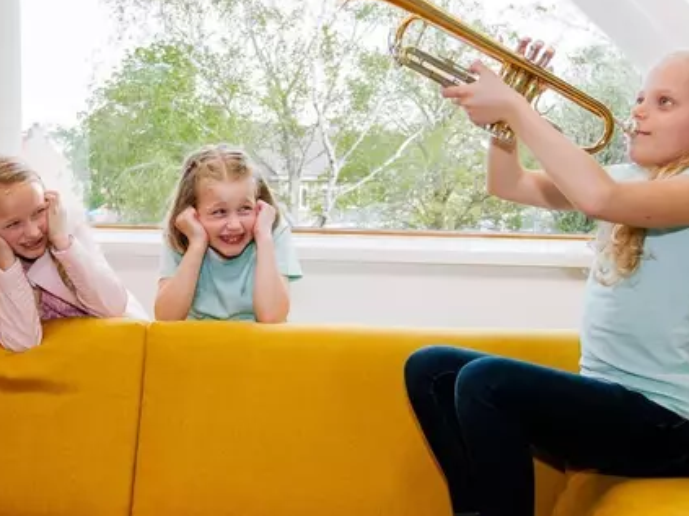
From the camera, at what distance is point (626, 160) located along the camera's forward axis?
3.43 meters

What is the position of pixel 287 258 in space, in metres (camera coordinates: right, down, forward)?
(-0.13, 0.00, 2.54)

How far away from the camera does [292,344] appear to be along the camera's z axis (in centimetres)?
218

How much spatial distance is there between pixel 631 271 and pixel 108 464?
1065mm

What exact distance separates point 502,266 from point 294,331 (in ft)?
3.65

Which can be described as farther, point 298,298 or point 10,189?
point 298,298

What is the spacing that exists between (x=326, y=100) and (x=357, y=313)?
0.72m

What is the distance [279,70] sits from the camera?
137 inches

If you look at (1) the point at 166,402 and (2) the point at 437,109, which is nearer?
(1) the point at 166,402

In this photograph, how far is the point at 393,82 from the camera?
3467 millimetres

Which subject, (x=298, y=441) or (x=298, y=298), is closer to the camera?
(x=298, y=441)

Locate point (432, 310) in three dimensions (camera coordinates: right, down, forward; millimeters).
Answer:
(254, 152, 3206)

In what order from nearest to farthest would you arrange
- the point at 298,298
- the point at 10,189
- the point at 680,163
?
the point at 680,163 → the point at 10,189 → the point at 298,298

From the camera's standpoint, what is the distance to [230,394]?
216 centimetres

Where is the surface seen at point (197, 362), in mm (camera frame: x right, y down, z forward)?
(-296, 211, 2188)

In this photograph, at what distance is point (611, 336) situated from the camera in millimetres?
1982

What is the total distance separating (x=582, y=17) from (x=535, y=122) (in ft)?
5.30

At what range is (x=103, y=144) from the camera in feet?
11.5

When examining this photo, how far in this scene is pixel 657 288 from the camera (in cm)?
196

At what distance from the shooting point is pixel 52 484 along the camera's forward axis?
2.14 metres

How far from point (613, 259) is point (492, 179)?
0.37m

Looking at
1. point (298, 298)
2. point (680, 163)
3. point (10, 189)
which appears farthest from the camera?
point (298, 298)

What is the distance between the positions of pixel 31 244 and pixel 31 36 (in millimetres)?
1341
